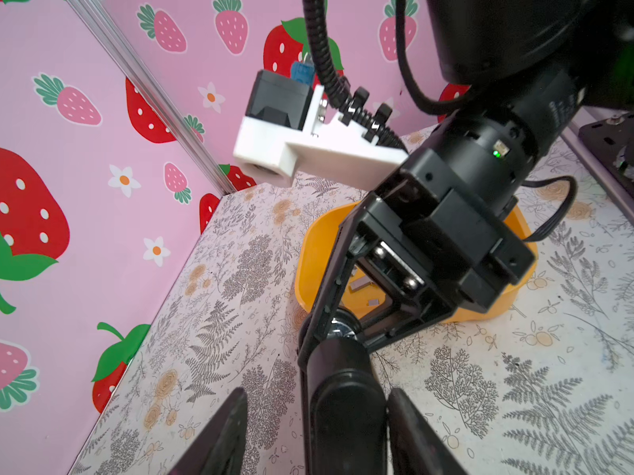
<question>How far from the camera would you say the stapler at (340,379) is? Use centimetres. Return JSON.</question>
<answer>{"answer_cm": 8.7}</answer>
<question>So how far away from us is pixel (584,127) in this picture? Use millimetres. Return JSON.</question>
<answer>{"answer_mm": 357}</answer>
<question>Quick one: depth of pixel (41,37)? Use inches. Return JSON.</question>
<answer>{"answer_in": 18.9}</answer>
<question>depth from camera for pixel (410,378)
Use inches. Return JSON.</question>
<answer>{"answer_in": 10.4}</answer>
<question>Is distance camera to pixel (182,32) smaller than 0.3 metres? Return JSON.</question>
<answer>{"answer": false}</answer>
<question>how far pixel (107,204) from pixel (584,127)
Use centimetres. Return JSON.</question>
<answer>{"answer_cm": 78.6}</answer>
